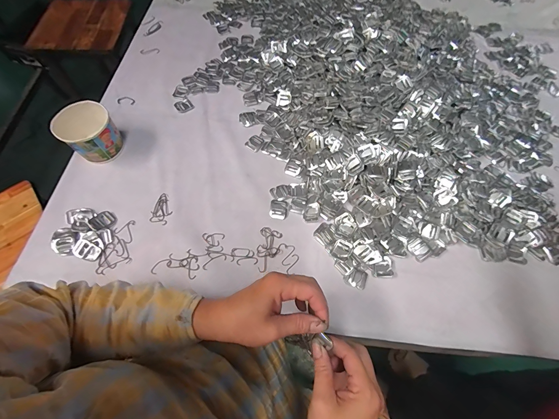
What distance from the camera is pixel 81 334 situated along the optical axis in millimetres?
285

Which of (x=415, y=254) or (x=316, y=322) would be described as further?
(x=415, y=254)

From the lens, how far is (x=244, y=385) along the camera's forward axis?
369mm

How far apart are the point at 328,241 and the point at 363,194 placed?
0.11 metres

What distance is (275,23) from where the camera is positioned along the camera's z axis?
27.01 inches

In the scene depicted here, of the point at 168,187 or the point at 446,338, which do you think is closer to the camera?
the point at 446,338

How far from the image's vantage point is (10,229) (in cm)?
64.1

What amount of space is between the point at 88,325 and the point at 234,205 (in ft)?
0.90

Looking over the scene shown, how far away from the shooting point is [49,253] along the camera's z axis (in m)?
0.45

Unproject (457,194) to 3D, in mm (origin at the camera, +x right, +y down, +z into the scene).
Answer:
(316, -26, 489)

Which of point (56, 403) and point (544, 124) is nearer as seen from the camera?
point (56, 403)

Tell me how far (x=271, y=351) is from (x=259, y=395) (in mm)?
136

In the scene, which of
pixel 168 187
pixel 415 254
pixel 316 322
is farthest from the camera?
pixel 168 187

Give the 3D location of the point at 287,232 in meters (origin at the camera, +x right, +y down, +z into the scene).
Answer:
(0.014, 0.039, 0.475)

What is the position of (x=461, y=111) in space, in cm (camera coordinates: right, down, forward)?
(36.2, -19.5, 54.9)

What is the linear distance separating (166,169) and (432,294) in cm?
50.8

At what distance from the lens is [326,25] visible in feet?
2.02

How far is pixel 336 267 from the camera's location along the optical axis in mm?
446

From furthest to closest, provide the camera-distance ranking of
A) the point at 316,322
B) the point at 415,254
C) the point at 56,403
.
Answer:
the point at 415,254
the point at 316,322
the point at 56,403

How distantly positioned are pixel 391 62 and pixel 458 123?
7.12 inches

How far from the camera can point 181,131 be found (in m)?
0.57

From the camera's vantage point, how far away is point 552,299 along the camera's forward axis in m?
0.43

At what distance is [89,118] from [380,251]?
0.55 metres
